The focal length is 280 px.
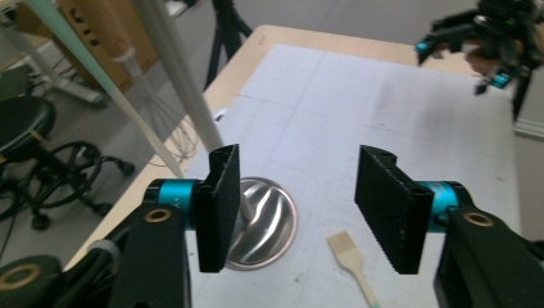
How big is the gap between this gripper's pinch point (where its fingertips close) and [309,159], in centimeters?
36.6

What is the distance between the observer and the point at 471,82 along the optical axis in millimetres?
544

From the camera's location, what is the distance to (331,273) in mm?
367

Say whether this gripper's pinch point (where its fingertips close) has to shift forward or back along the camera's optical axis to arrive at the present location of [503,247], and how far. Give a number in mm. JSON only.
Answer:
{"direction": "back", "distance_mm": 56}

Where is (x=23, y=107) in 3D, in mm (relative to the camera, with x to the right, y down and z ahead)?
(-857, -160, 952)

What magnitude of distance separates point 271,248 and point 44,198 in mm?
1145

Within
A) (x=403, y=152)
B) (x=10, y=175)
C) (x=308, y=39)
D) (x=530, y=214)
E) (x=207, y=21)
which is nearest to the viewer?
(x=403, y=152)

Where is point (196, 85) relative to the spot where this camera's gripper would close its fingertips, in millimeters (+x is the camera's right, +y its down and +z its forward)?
(-67, -60, 99)

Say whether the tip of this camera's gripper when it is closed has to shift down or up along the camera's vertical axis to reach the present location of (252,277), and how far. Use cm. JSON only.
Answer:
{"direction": "down", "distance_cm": 15.9}

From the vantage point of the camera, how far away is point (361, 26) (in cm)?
176.9

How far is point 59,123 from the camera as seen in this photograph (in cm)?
150.3

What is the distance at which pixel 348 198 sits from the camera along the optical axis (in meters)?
0.43

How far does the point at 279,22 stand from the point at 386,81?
1.53m

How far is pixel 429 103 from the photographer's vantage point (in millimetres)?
523

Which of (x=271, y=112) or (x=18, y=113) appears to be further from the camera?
(x=18, y=113)

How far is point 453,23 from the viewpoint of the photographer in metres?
0.40

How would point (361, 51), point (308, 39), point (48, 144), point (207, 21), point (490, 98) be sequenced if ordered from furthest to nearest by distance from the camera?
point (207, 21), point (48, 144), point (308, 39), point (361, 51), point (490, 98)

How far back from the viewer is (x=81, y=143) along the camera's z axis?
1221 mm

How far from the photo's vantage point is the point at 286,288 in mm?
362

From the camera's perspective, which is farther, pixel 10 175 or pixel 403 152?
pixel 10 175

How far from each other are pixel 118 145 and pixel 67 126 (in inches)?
14.98

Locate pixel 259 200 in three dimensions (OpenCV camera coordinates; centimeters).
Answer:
(-1.9, 7.3, 43.0)

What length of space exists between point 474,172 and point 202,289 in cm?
44.1

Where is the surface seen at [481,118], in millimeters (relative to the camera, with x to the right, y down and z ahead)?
(372, -62, 491)

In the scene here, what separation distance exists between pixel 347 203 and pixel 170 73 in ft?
1.05

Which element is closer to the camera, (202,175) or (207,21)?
(202,175)

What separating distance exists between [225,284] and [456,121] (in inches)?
18.52
